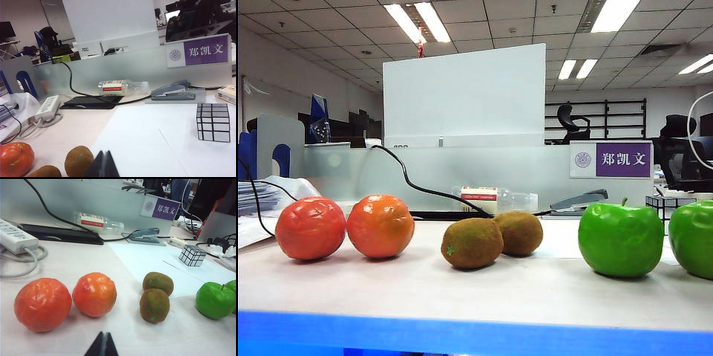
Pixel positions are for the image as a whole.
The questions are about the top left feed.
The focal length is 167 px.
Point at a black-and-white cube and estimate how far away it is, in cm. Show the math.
Position in the image: (213, 122)
Endpoints: (213, 103), (213, 140)
Apparent span = 140 − 103 = 37 px
Real span ≈ 7.7 cm
Distance = focal length × real span ÷ apparent span = 167 × 7.7 ÷ 37 = 34.8 cm
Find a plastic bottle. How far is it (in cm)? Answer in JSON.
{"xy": [121, 86], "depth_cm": 64.2}
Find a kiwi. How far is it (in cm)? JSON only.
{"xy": [78, 161], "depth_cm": 32.4}
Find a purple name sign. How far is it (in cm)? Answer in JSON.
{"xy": [198, 50], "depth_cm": 53.0}
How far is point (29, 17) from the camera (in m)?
4.274
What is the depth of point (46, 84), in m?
0.907
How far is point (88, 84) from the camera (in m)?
0.793
